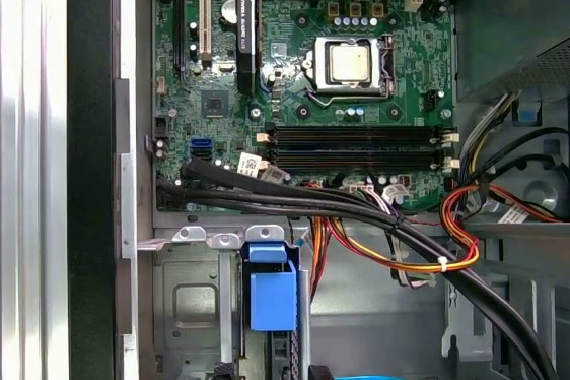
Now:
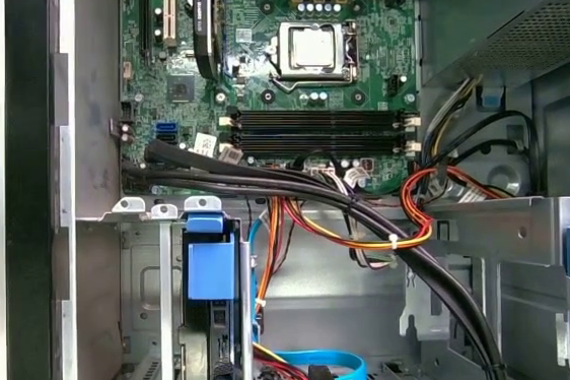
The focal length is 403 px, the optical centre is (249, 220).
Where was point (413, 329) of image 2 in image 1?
[455, 350]
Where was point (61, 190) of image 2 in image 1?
[122, 220]
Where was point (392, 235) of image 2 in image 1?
[441, 257]
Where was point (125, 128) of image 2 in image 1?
[160, 144]
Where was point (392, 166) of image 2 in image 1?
[428, 182]
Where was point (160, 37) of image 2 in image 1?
[195, 51]
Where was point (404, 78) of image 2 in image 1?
[441, 94]
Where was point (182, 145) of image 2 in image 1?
[217, 162]
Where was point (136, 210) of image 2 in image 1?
[196, 239]
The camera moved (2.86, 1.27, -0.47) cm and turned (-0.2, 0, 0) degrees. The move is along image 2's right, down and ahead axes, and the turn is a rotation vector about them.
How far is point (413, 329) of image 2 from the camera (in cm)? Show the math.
Match in image 1: (455, 350)
Lens distortion: small
With the camera's turn undone = (455, 350) rotated by (0.2, 0, 0) degrees = (455, 348)
Parallax in x = 455 − 413 = 42 px
Pixels from centre = 455 − 249 = 206 px
Depth = (focal length × move right − pixels from centre × move ahead) ÷ parallax = (403 × 2.86 − 206 × (-0.47)) ÷ 42 = (1152.58 − (-96.82)) ÷ 42 = 1249.4 ÷ 42 = 29.7 cm
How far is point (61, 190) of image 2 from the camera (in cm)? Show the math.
Match in image 1: (122, 220)
Lens distortion: small
With the camera's turn undone = (122, 220) rotated by (0.2, 0, 0) degrees = (122, 219)
Parallax in x = 122 − 61 = 61 px
Pixels from centre = 122 − 249 = -127 px
Depth = (focal length × move right − pixels from centre × move ahead) ÷ parallax = (403 × 2.86 − (-127) × (-0.47)) ÷ 61 = (1152.58 − 59.69) ÷ 61 = 1092.89 ÷ 61 = 17.9 cm
